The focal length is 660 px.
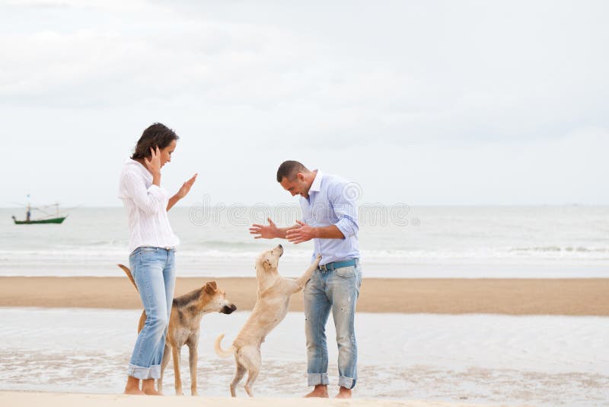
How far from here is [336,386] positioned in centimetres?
615

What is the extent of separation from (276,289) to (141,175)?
4.60ft

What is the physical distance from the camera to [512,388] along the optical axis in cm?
596

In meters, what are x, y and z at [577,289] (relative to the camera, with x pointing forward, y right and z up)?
(13.62, 5.59, -1.76)

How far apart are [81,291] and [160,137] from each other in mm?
10022

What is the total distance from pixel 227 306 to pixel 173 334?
474 millimetres

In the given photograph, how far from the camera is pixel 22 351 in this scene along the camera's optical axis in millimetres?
7664

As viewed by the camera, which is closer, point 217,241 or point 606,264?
point 606,264

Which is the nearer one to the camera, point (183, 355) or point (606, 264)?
point (183, 355)

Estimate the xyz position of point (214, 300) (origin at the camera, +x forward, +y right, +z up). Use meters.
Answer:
(5.21, -0.71, -0.76)

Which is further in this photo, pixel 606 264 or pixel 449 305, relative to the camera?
pixel 606 264

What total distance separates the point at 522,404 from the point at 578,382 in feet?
3.52

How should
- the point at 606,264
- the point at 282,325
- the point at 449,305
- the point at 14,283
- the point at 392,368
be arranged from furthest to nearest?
the point at 606,264 > the point at 14,283 > the point at 449,305 > the point at 282,325 > the point at 392,368

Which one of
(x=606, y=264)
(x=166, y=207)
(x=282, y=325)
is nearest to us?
(x=166, y=207)

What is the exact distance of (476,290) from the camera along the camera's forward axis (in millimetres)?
13539

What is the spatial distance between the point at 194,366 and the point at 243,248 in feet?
95.0

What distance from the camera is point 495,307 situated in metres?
11.3

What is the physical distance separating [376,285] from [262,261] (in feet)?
32.0

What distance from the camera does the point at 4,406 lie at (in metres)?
3.83

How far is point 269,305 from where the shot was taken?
204 inches

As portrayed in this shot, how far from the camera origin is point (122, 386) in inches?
238

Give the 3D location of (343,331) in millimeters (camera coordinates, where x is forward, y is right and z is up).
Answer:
(5141, 303, -992)

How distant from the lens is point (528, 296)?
12539 mm
